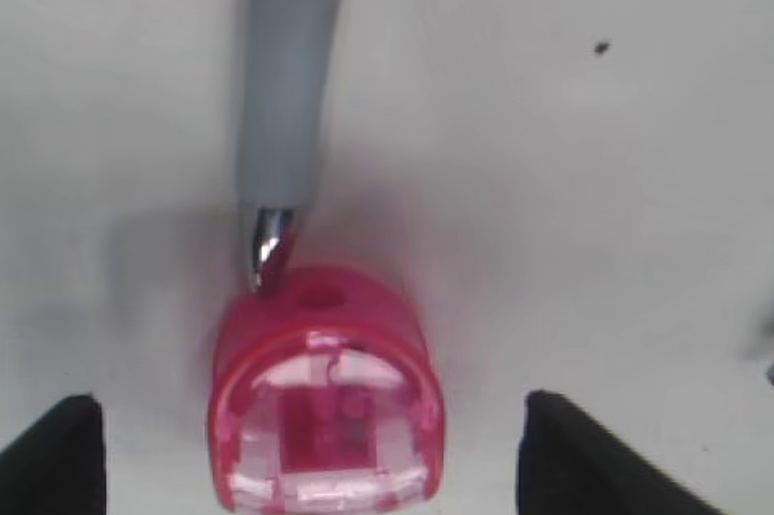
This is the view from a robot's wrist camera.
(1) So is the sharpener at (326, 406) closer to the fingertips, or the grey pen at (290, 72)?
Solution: It's the sharpener that's closer.
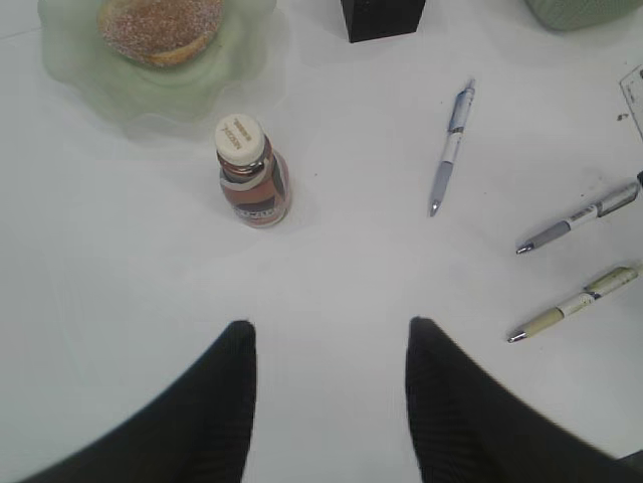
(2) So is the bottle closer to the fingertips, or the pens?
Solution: It's the bottle that's closer.
